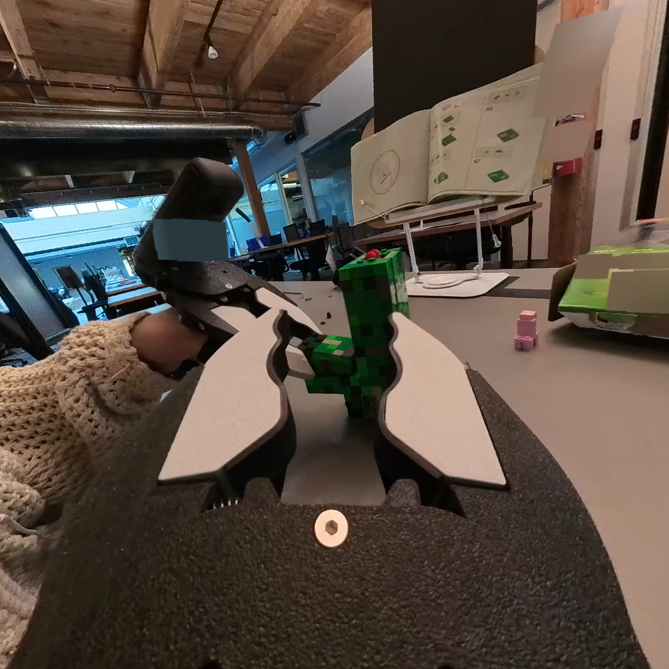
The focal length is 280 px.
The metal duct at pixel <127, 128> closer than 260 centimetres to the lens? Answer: No
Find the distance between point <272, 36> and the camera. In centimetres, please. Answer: 345.2 centimetres
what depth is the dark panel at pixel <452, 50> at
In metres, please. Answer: 0.501 metres
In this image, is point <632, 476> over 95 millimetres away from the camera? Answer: Yes
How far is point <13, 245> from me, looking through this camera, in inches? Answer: 28.3 inches
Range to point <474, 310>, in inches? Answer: 17.9 inches
